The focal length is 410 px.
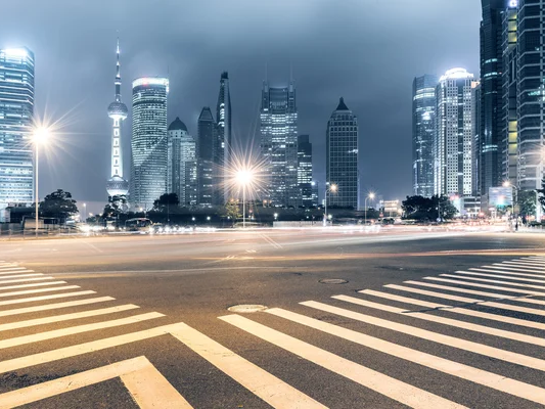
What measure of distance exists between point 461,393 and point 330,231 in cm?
4201

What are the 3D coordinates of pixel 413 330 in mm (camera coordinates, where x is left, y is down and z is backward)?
(-2447, 2196, -7209)

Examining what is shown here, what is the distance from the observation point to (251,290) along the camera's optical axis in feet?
35.7

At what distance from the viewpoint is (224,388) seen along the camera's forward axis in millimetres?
4766

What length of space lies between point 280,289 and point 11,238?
31312 millimetres

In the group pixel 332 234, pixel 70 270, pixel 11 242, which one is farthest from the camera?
pixel 332 234

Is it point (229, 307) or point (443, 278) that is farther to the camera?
point (443, 278)

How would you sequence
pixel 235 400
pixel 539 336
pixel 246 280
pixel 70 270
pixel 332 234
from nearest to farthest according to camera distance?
pixel 235 400, pixel 539 336, pixel 246 280, pixel 70 270, pixel 332 234

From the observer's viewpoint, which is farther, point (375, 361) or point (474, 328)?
point (474, 328)

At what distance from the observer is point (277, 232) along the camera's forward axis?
43219 millimetres

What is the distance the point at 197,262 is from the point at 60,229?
108ft

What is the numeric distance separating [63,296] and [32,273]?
16.8 ft

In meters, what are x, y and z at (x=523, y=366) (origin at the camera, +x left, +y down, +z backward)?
(-3.31, 2.14, -5.53)

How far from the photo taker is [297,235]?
37.3 meters

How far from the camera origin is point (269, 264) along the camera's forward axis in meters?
16.5

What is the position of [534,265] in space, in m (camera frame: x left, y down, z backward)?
(-10.35, 2.41, -16.57)

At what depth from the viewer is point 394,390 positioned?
4772mm

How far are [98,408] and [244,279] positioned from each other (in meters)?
8.53

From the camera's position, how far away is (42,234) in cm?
3961

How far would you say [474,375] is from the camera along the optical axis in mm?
5211

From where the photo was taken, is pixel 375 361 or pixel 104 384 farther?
pixel 375 361

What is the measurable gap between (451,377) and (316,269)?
1000 cm

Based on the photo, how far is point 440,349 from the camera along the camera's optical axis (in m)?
6.23
